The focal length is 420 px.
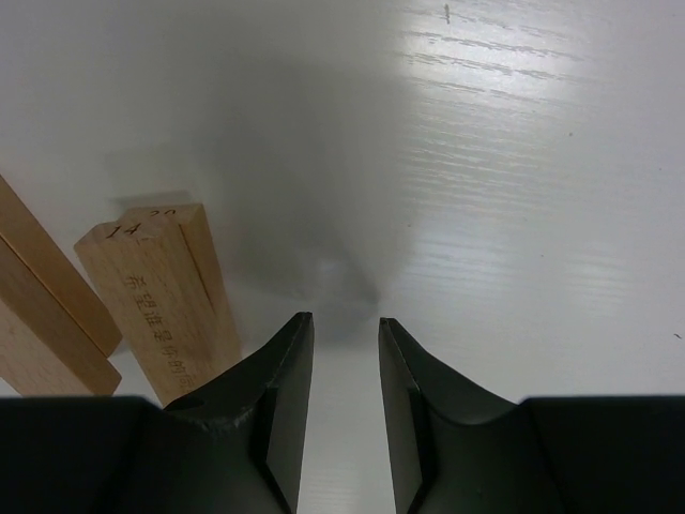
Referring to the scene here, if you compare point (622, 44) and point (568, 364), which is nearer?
point (622, 44)

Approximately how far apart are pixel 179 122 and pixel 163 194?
2.5cm

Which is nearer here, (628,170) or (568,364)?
(628,170)

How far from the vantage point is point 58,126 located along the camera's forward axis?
0.123 metres

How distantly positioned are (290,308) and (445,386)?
0.286 feet

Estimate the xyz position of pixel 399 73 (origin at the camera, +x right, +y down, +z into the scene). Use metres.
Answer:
(0.014, -0.052, 0.116)

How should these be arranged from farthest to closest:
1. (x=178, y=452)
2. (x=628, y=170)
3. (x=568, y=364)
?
(x=568, y=364) → (x=628, y=170) → (x=178, y=452)

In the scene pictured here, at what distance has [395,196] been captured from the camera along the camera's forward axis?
13.6 centimetres

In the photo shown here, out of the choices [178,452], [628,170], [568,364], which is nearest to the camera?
[178,452]

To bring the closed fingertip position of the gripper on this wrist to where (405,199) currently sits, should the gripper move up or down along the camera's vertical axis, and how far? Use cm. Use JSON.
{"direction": "up", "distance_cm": 4.2}

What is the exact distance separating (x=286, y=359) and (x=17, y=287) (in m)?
0.093

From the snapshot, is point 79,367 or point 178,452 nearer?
point 178,452

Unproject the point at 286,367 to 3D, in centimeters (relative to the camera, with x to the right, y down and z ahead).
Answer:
(-1.4, 2.4, 9.4)

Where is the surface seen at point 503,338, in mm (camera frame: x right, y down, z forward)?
(61, 31, 168)

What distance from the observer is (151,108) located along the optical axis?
12.1 centimetres

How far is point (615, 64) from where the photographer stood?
115 millimetres

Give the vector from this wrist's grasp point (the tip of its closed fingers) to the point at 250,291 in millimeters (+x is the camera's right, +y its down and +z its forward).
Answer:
(-34, -11, 6)

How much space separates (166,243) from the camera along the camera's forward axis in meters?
0.114

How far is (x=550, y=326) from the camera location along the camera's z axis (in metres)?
0.165

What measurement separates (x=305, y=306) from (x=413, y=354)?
0.066 m

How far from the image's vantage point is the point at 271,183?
0.133 m

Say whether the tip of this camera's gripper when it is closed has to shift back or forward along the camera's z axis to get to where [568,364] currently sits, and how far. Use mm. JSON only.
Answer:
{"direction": "forward", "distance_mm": 27}

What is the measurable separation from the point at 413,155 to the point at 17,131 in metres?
0.119

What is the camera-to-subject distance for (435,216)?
0.140 m

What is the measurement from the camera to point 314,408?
190mm

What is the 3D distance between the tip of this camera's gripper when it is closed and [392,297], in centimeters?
2.2

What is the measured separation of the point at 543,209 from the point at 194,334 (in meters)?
0.120
